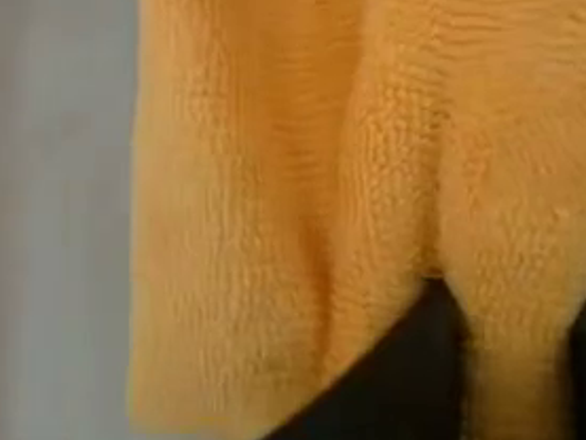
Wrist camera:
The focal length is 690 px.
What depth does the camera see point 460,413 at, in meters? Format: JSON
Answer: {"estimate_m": 0.09}
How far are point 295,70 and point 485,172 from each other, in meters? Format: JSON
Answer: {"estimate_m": 0.04}
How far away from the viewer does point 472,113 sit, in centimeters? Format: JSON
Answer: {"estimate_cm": 10}
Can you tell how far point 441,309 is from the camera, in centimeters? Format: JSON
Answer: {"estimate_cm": 9}
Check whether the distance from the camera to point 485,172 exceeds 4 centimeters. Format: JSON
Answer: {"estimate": true}
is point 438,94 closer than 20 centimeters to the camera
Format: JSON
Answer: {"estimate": true}
